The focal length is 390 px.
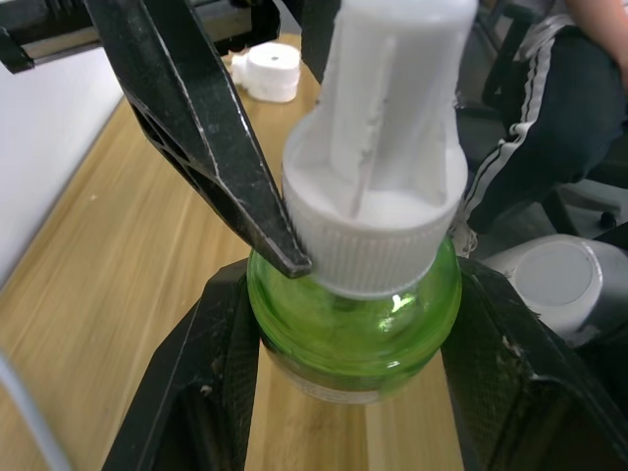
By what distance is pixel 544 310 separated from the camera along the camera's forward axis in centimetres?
31.5

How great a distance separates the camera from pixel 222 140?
0.06m

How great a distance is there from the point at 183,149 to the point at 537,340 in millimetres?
65

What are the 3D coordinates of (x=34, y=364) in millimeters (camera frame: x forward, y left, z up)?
(225, 162, -76)

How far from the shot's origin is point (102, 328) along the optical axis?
0.24 meters

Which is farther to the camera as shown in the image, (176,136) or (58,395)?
(58,395)

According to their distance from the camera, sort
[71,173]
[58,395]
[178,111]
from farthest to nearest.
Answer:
[71,173] > [58,395] > [178,111]

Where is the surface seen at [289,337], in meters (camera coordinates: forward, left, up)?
(0.067, 0.004, -0.017)

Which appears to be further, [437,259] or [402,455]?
[402,455]

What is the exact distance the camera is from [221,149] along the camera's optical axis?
62 mm

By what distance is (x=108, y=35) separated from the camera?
0.07 m

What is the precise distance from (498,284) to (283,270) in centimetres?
4.0

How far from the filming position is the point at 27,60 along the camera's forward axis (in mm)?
99

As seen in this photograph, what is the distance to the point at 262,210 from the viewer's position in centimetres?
6.4

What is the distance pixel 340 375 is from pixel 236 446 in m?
0.02

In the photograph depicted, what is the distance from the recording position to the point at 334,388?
2.73 inches

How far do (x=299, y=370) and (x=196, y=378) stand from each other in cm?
1.9

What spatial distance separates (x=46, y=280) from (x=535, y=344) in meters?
0.30

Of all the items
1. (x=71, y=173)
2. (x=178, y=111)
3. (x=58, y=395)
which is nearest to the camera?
(x=178, y=111)

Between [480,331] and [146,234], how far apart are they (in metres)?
0.28

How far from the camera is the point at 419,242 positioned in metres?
0.06

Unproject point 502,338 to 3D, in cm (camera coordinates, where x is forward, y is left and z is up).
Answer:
(6.2, -3.0, -1.6)
